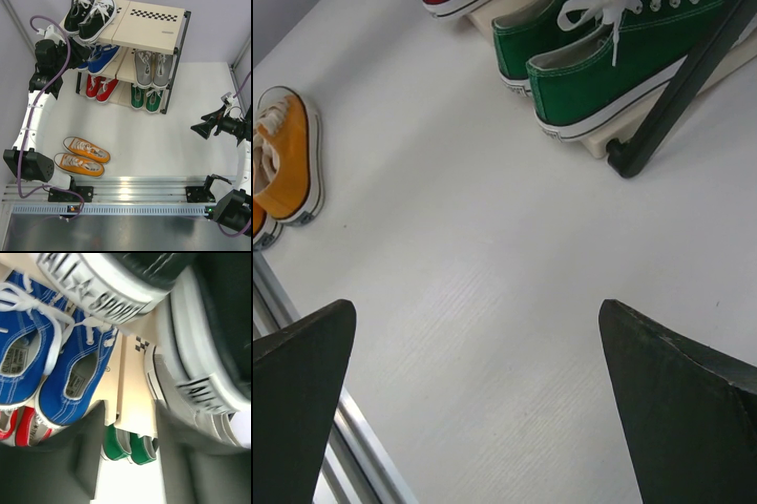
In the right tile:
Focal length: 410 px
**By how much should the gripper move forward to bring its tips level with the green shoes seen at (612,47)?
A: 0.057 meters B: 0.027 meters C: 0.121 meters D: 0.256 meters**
D

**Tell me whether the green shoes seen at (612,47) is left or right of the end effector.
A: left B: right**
B

